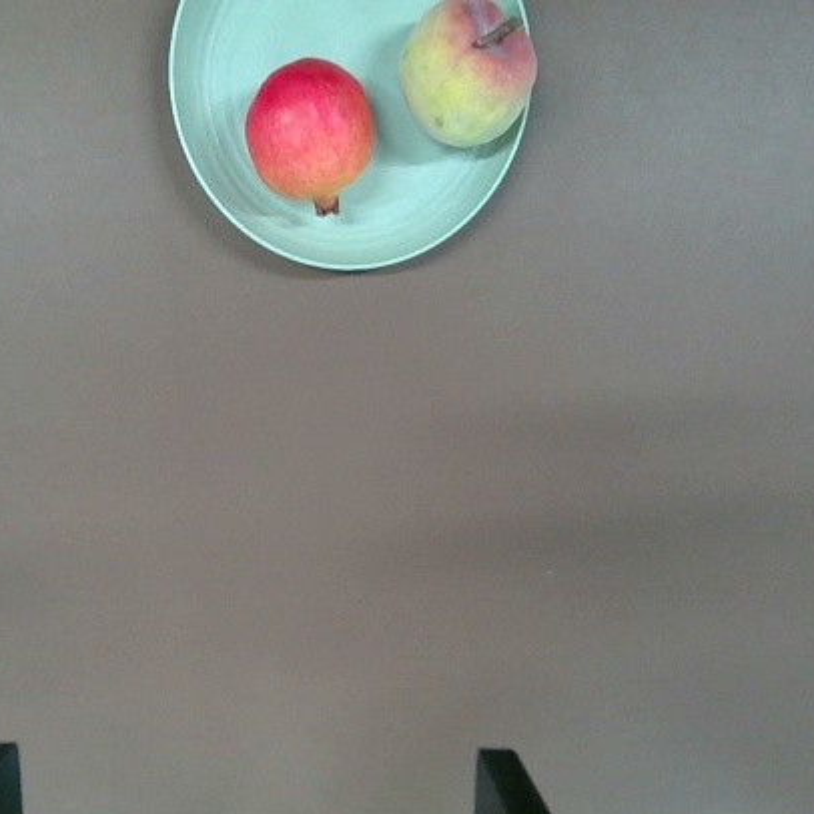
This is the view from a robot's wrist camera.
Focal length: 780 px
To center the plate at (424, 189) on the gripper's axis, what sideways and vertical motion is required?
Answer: 0.092 meters right, 0.213 meters up
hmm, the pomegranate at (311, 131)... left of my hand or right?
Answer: right
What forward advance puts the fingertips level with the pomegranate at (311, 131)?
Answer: 0.305 meters
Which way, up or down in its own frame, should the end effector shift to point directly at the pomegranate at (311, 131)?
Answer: up
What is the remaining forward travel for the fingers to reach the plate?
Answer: 0.374 meters
